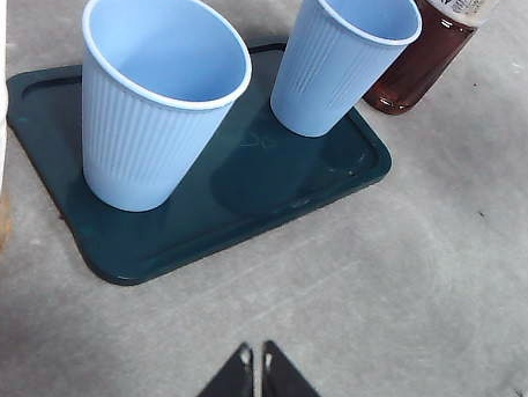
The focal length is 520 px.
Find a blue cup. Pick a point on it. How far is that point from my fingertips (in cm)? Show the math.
Where the fingertips would meet: pixel (262, 358), depth ≈ 12.3 cm
Blue cup: pixel (320, 78), depth ≈ 36.9 cm
Ahead = object depth - fingertip depth = 36.9 - 12.3 = 24.6 cm
Right of the fingertips ≈ 4.3 cm
Down from the fingertips ≈ -13.8 cm
Straight-line distance = sqrt(ahead^2 + right^2 + down^2) = sqrt(24.6^2 + 4.3^2 + (-13.8)^2) = 28.5 cm
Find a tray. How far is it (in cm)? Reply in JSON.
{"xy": [261, 174], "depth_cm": 38.5}
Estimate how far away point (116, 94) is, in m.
0.241
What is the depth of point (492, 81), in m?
0.595
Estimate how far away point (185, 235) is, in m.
0.332
